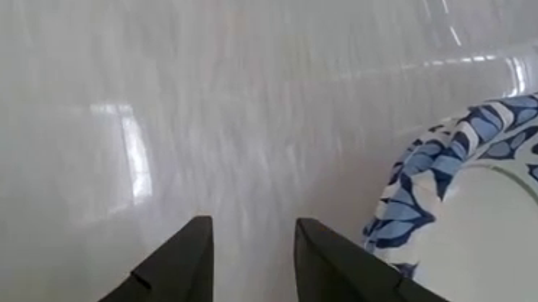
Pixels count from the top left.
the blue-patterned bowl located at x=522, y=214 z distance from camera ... 0.234 meters
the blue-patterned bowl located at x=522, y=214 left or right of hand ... right
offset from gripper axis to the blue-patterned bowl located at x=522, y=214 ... right 0.150 meters; down 0.053 meters
